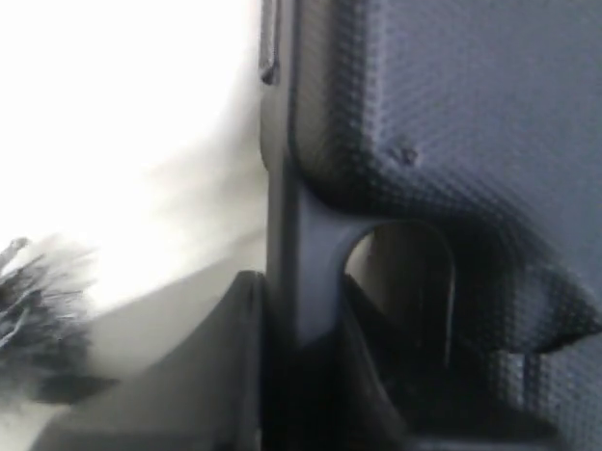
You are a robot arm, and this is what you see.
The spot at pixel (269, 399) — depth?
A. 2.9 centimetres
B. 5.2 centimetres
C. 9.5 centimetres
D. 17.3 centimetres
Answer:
C
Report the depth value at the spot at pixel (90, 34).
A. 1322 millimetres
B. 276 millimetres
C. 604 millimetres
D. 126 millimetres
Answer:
D
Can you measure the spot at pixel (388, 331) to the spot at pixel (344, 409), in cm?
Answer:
1.5 centimetres.
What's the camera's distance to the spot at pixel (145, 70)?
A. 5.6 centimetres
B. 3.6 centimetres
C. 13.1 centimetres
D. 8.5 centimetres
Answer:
C
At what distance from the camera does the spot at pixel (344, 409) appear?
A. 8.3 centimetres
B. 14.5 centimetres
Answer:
A
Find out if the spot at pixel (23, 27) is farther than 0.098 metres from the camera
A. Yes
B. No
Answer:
A
